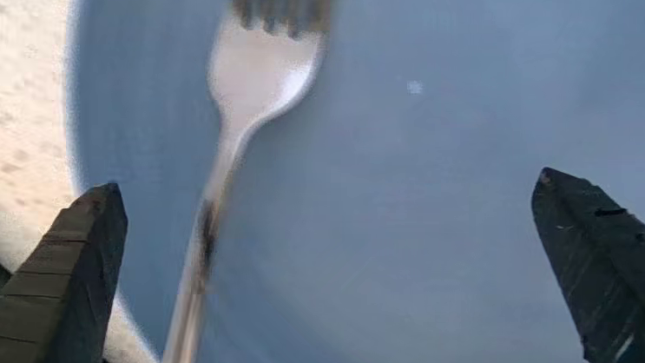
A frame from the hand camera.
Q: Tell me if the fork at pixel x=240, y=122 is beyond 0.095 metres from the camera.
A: yes
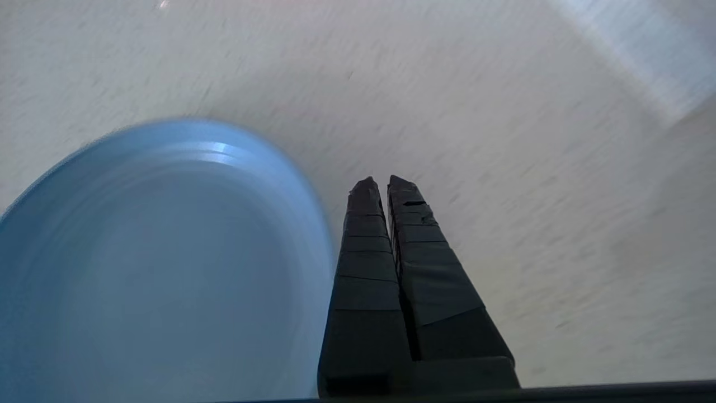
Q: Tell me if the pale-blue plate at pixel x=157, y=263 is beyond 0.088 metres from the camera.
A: yes
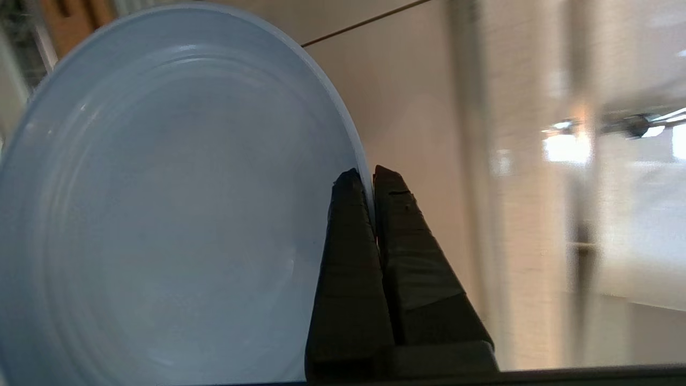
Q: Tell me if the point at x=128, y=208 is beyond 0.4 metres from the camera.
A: no
